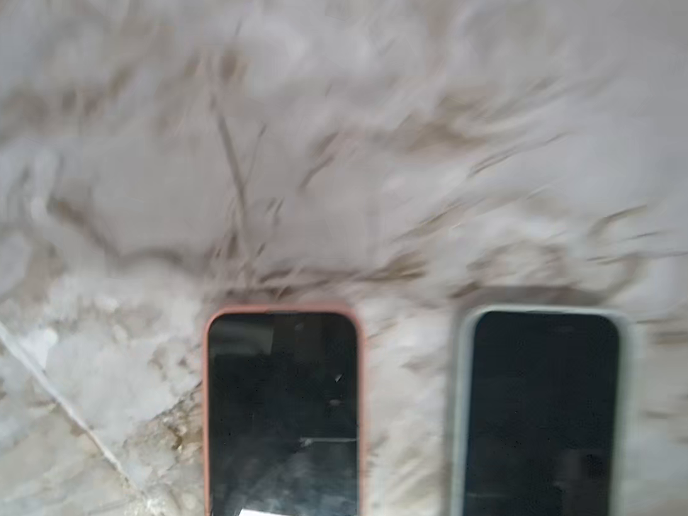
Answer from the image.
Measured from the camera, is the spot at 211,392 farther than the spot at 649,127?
No
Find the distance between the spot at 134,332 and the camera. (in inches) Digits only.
7.5
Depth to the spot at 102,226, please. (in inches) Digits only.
7.5
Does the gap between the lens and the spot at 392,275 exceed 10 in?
No
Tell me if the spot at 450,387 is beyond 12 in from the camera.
No
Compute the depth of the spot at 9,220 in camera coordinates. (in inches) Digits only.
7.3
